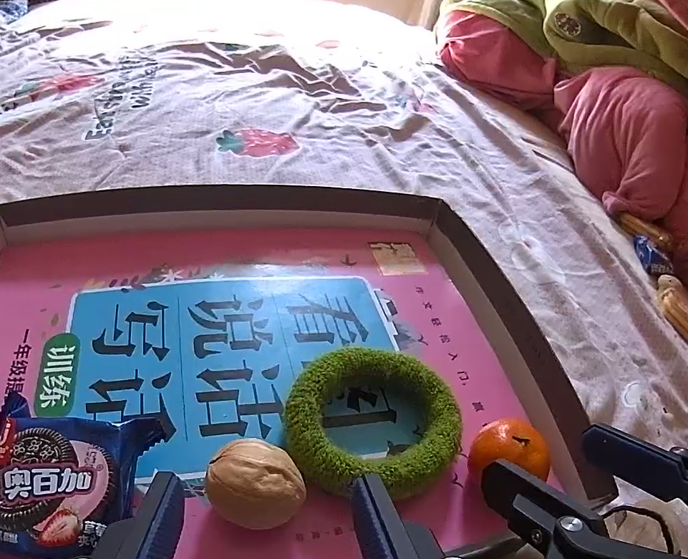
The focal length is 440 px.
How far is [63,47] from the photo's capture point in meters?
0.519

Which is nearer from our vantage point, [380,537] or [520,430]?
[380,537]

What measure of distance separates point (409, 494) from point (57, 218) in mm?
247

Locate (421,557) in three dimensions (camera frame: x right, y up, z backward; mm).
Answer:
(18, -54, -75)

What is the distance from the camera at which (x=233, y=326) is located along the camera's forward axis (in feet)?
0.698

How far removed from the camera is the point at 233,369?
19.2 centimetres

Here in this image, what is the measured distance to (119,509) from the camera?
0.112 meters

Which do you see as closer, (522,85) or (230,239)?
(230,239)

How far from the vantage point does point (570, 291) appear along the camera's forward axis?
1.121 ft

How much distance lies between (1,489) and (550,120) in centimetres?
93.3

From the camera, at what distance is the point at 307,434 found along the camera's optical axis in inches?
6.13

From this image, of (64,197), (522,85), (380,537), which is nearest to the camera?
(380,537)

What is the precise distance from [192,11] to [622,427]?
39.71 inches

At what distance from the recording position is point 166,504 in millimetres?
89

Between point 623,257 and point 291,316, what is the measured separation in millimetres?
391

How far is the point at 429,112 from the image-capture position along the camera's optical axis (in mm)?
550

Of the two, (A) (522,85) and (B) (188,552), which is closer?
(B) (188,552)

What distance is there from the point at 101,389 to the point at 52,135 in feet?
0.935

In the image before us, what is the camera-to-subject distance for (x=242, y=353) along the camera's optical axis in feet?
0.658

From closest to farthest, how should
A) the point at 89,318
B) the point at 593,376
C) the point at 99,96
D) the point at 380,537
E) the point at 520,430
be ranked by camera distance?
the point at 380,537, the point at 520,430, the point at 89,318, the point at 593,376, the point at 99,96

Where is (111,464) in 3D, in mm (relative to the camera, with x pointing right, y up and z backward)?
(-75, -58, -119)

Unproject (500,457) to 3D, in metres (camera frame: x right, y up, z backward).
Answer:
(0.065, -0.067, -0.159)

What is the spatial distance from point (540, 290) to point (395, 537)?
0.277 metres
